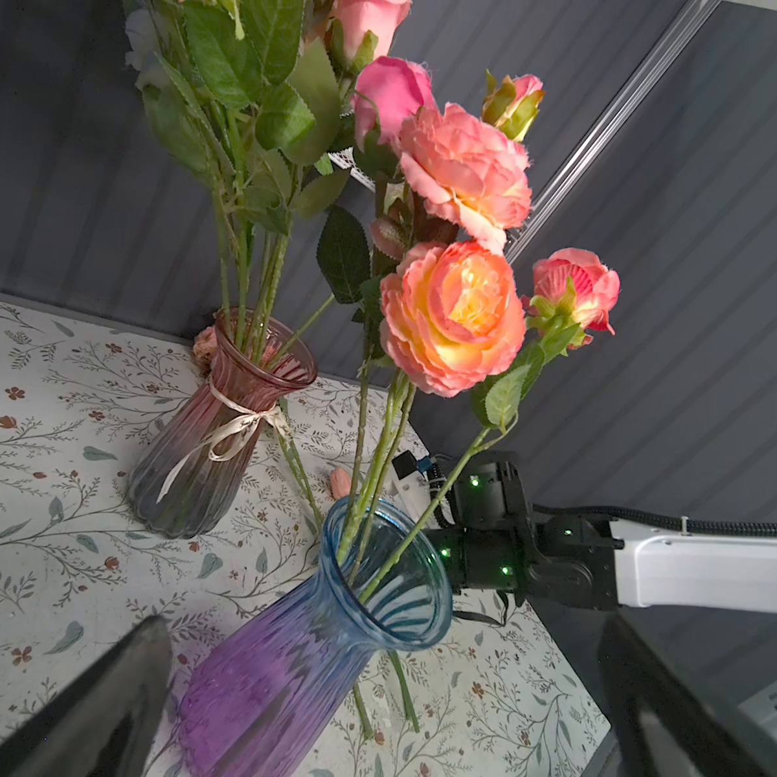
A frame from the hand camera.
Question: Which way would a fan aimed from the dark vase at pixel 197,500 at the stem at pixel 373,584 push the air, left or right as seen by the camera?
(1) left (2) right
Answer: (2)

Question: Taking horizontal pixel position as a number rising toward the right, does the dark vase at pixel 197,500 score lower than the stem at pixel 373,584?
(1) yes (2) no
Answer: (1)

